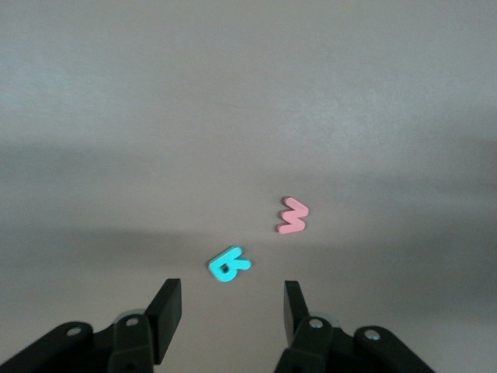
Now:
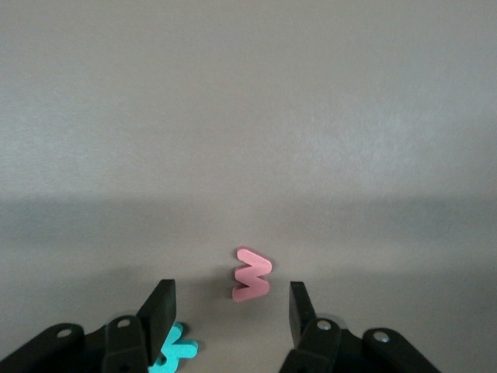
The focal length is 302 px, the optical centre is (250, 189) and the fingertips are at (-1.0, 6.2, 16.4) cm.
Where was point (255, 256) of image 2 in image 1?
[298, 203]
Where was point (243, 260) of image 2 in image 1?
[289, 205]
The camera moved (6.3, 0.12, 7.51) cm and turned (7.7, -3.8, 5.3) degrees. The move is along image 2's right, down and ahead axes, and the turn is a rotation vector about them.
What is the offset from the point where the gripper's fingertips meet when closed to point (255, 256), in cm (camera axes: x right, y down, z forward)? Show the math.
Same point in image 1: (298, 203)
Lens distortion: small
With the camera's turn undone = (298, 203) rotated by (-7.7, 3.8, -5.3) degrees = (323, 239)
Shift in x = 323 - 255 = 68 px
Pixels from centre = 323 - 250 = 73 px
Depth = (focal length * move right - pixels from centre * move ahead) / shift = (302 * 6.3 - 73 * 7.51) / 68 = (1902.6 - 548.23) / 68 = 1354.37 / 68 = 19.9 cm
Right of the camera = (x - centre x) * depth / focal length = (255 - 250) * 19.9 / 302 = 0.3 cm
Down from the camera = (y - centre y) * depth / focal length = (256 - 189) * 19.9 / 302 = 4.4 cm
From the fingertips = (right, down, depth) - fingertips = (0.3, 4.4, 19.9) - (-1.0, 6.2, 16.4) = (1.3, -1.8, 3.5) cm
If I closed now, would that point be between the fingertips? no
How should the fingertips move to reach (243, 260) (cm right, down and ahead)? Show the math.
Same point in image 1: (289, 205)
Lens distortion: small
With the camera's turn undone = (289, 205) rotated by (-7.7, 3.8, -5.3) degrees = (314, 242)
Shift in x = 314 - 243 = 71 px
Pixels from centre = 314 - 250 = 64 px
Depth = (focal length * move right - pixels from centre * move ahead) / shift = (302 * 6.3 - 64 * 7.51) / 71 = (1902.6 - 480.64) / 71 = 1421.96 / 71 = 20.0 cm
Right of the camera = (x - centre x) * depth / focal length = (243 - 250) * 20.0 / 302 = -0.5 cm
Down from the camera = (y - centre y) * depth / focal length = (260 - 189) * 20.0 / 302 = 4.7 cm
From the fingertips = (right, down, depth) - fingertips = (-0.5, 4.7, 20.0) - (-1.0, 6.2, 16.4) = (0.5, -1.5, 3.6) cm
If I closed now, would that point be between the fingertips? no
